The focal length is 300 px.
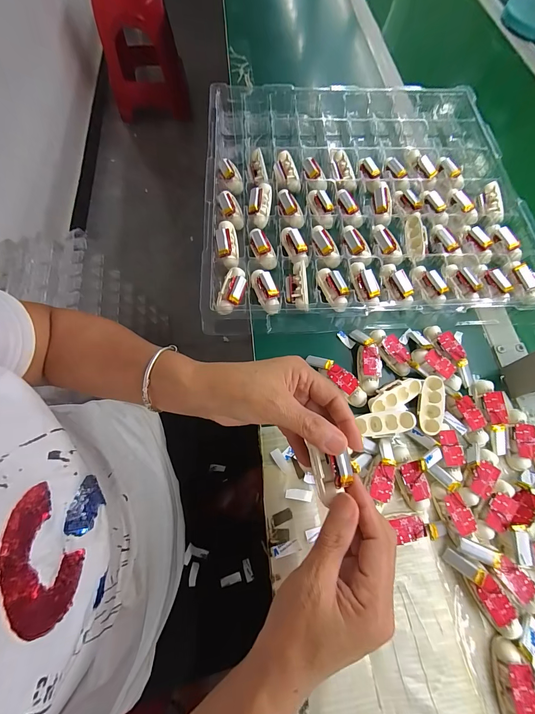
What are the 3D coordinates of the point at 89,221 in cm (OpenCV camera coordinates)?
(-76.5, -58.9, 134.1)

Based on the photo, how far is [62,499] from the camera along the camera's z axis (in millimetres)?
247

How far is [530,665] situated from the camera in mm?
235

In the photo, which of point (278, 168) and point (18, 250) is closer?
point (278, 168)

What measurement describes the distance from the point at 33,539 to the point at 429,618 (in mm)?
332

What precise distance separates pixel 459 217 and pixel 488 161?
0.452 feet

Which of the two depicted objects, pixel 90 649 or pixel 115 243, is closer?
pixel 90 649

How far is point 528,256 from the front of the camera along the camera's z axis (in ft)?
1.286

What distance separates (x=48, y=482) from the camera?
0.791 ft

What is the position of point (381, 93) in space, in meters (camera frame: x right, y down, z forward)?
(0.200, -0.459, 0.512)

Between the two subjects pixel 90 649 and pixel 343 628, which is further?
pixel 90 649

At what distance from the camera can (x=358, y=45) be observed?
3.808 ft

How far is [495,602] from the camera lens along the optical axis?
250 millimetres

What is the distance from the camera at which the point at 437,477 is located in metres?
0.295

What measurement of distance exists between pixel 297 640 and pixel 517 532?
234 millimetres

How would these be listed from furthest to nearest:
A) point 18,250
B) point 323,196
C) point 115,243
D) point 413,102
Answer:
point 115,243, point 18,250, point 413,102, point 323,196

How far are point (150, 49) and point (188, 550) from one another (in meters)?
2.231

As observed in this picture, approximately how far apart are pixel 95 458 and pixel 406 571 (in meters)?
0.340

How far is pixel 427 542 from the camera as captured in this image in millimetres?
286

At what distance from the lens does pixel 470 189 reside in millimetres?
460

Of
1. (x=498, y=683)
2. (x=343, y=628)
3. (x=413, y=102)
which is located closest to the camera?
(x=343, y=628)

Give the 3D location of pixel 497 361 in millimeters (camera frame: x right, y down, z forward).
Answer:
(291, 6, 361)

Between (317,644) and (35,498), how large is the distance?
21.8 centimetres
